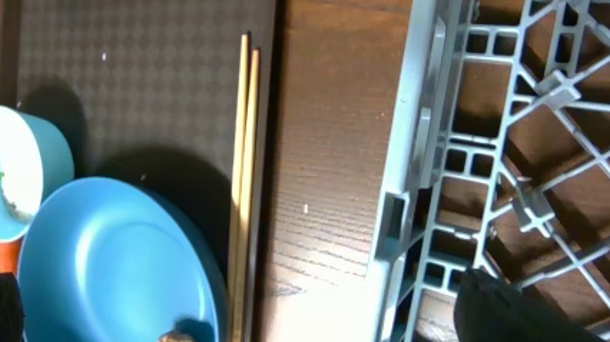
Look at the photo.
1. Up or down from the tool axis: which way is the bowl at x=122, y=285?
down
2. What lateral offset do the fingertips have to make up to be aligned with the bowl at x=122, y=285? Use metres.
0.10 metres to the left
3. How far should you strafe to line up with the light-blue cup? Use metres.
0.22 metres to the left
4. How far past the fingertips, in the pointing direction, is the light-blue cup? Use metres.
0.33 metres
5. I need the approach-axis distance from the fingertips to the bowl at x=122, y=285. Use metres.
0.24 metres
